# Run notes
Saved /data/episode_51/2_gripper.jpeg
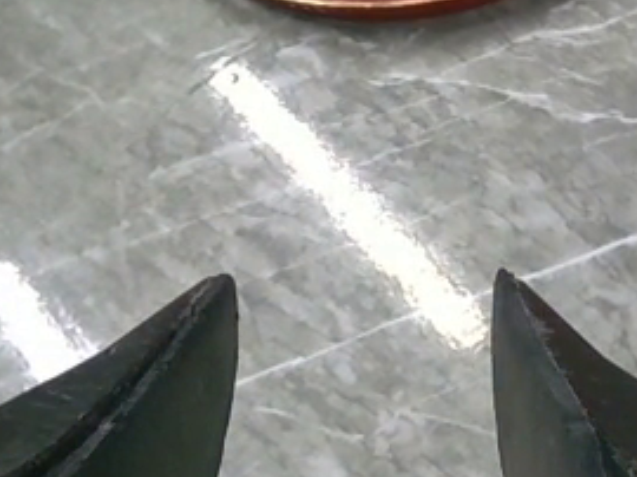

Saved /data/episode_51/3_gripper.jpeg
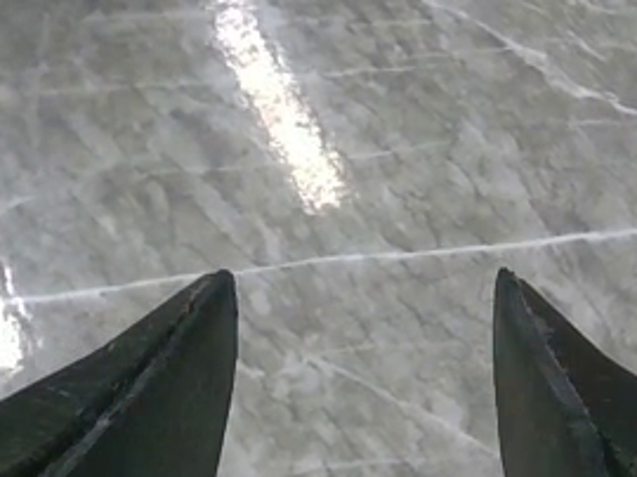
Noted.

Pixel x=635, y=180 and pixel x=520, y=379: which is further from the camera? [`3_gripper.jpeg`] Pixel x=635, y=180.
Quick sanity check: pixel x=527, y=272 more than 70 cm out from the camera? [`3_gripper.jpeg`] No.
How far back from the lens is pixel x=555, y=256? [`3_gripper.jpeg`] 35.5 cm.
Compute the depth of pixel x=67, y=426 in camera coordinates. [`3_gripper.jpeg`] 9.0 cm.
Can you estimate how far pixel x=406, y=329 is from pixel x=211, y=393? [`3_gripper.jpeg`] 22.0 cm.
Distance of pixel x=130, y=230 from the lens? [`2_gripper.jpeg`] 42.6 cm.
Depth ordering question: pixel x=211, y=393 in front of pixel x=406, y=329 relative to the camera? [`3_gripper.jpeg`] Yes.
